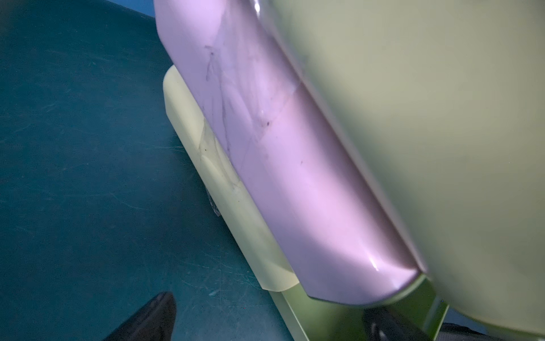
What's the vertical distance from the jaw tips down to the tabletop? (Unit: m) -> 0.102
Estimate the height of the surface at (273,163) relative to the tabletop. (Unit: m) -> 0.139
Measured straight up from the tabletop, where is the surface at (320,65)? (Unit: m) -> 0.175
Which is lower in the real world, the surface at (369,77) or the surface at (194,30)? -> surface at (194,30)
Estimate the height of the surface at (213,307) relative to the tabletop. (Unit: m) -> 0.000
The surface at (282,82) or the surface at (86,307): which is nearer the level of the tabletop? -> surface at (86,307)
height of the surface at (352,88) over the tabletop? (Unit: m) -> 0.178
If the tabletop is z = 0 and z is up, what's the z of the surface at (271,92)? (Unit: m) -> 0.154
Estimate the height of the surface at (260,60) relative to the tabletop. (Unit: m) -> 0.159
